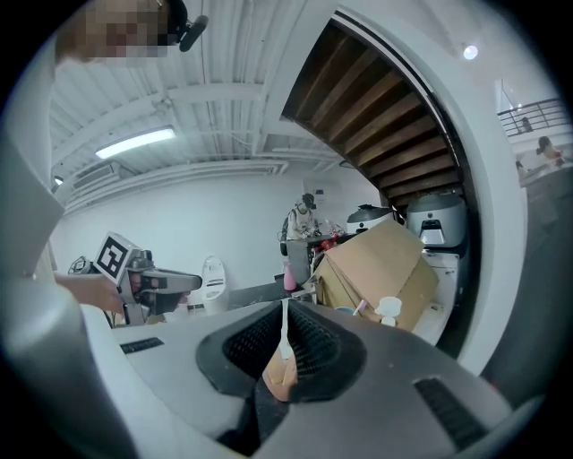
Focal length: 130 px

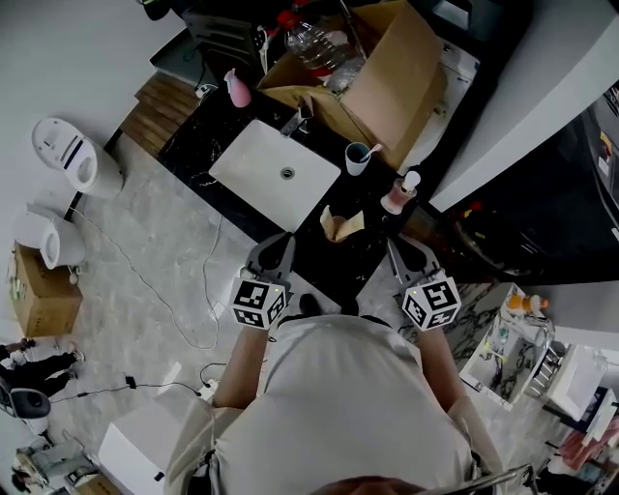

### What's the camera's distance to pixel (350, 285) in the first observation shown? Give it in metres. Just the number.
0.42

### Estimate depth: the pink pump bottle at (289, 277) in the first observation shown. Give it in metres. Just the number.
0.89

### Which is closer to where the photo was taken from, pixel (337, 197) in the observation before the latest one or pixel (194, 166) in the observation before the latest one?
pixel (194, 166) in the observation before the latest one

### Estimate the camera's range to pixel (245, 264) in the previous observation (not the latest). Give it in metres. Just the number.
2.49

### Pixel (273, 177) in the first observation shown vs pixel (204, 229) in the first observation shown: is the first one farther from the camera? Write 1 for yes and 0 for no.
1

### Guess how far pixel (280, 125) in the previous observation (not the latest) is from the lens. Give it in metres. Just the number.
1.57

